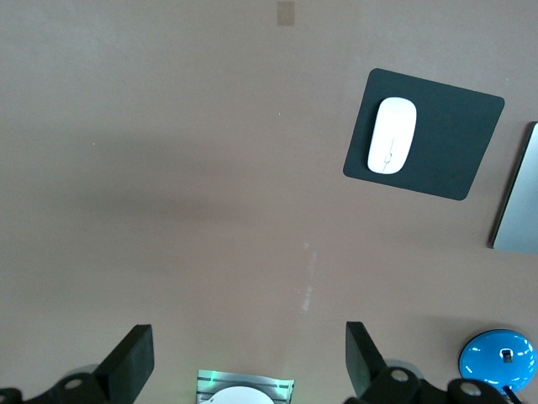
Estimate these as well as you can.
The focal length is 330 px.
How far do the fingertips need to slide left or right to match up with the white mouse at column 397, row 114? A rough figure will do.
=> From here, 7 in to the right.
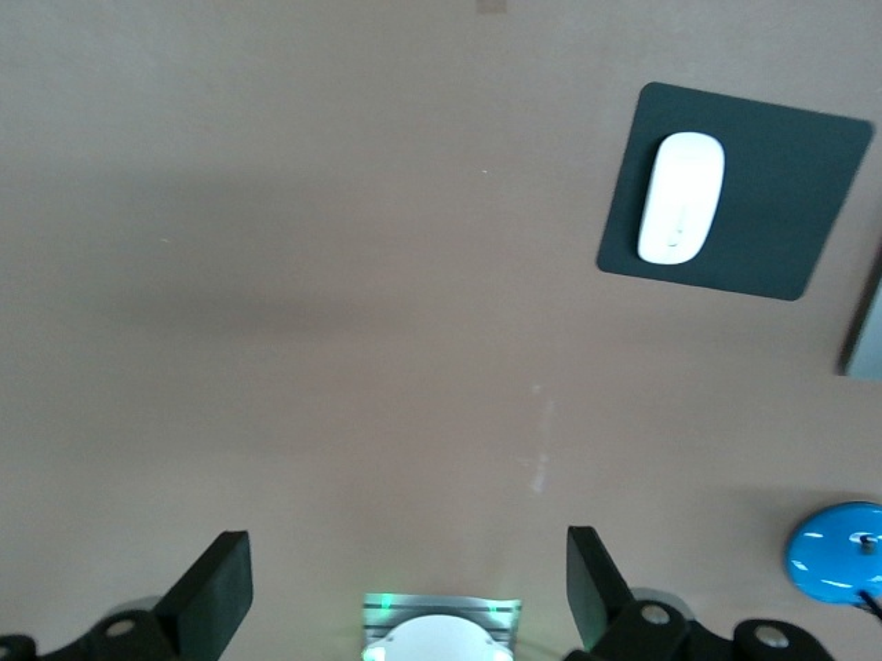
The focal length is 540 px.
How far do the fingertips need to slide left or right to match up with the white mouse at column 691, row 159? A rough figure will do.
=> From here, 8 in to the right.
